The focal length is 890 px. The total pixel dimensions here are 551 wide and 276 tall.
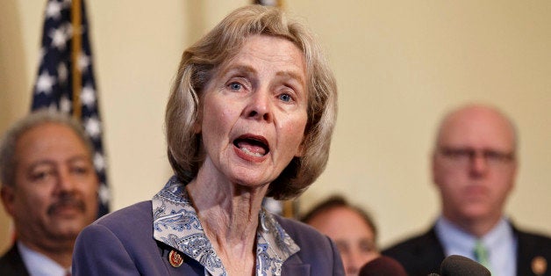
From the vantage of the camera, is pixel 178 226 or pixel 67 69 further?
pixel 67 69

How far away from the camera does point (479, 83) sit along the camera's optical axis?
619 cm

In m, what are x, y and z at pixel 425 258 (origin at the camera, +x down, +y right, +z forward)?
(0.70, 0.87, 5.20)

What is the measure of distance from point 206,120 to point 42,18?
8.58ft

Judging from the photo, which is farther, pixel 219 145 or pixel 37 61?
pixel 37 61

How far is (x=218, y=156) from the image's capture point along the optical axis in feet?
7.60

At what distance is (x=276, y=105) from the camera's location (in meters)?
2.36

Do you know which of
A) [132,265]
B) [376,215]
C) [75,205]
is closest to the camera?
[132,265]

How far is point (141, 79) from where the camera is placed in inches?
198

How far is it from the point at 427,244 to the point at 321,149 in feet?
9.62

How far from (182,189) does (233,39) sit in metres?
0.43

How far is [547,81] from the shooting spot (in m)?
6.35

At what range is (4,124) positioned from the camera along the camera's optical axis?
177 inches

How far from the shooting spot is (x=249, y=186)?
2.38 meters

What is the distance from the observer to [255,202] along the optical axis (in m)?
2.44

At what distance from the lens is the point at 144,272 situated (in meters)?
2.14

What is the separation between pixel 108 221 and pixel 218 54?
55 centimetres

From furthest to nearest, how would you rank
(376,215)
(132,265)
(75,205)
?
(376,215) → (75,205) → (132,265)

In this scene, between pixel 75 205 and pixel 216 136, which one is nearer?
pixel 216 136

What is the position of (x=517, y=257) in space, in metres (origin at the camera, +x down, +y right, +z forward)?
(0.70, 1.42, 5.23)

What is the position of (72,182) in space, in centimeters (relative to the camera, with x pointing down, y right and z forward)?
(21, -98, 429)

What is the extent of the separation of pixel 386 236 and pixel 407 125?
0.76 metres

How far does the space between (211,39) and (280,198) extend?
549mm
